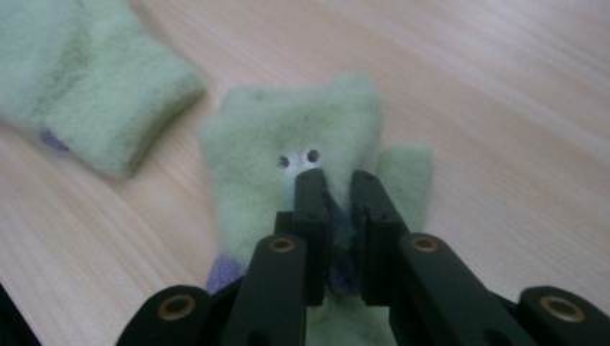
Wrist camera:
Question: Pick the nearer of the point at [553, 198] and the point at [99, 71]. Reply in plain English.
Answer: Of the point at [553, 198] and the point at [99, 71], the camera is closer to the point at [553, 198].

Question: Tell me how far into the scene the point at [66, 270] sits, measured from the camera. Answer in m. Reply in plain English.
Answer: The point at [66, 270] sits 0.120 m from the camera.

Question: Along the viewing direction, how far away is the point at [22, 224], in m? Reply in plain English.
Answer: The depth of the point at [22, 224] is 0.129 m.

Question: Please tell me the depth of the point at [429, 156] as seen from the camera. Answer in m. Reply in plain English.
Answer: The depth of the point at [429, 156] is 0.124 m.

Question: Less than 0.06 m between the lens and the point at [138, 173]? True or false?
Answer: False.

